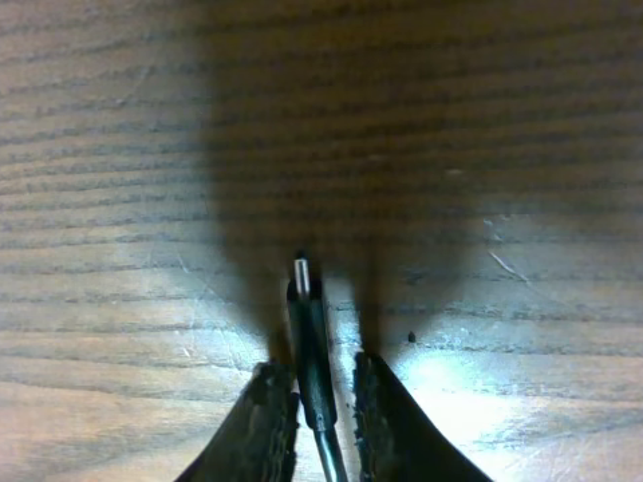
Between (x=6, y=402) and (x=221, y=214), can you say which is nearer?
(x=221, y=214)

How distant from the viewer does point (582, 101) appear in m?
0.07

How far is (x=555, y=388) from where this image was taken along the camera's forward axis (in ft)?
0.29

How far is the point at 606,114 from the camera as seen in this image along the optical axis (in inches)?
2.57

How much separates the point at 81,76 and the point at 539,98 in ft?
0.24

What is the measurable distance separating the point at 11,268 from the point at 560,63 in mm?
111

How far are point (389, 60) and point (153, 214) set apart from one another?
0.165 feet

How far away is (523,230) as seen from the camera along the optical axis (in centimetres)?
7.5

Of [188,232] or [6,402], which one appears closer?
[188,232]

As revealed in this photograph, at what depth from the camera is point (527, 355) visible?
0.09 meters

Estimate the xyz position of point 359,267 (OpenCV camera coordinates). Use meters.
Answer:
(0.007, 0.005, 0.082)

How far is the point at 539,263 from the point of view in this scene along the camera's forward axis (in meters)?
0.08

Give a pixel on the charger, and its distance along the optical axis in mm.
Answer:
[311,334], 85 mm

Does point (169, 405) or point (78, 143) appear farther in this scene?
point (169, 405)

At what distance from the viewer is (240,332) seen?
0.09 metres

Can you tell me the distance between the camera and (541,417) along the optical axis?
0.09 metres

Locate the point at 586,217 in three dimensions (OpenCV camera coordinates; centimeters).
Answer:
(4.4, -0.4, 7.3)

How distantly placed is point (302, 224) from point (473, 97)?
35mm
